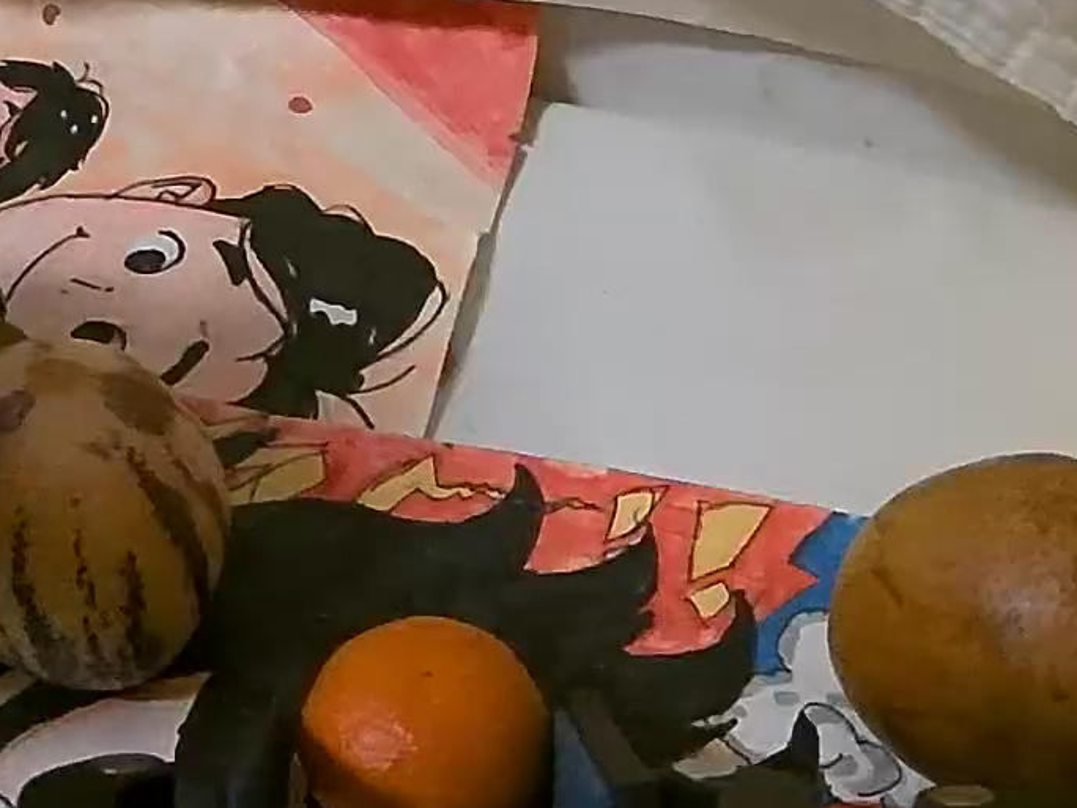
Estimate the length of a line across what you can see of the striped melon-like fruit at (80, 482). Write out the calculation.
Actual size ~ 4.8 cm
Endpoints: (1, 661), (133, 363)
Size in the image = sqrt((133 - 1)**2 + (661 - 363)**2) = 326 px
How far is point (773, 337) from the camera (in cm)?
24.9
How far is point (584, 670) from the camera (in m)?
0.18
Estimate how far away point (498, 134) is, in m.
0.30
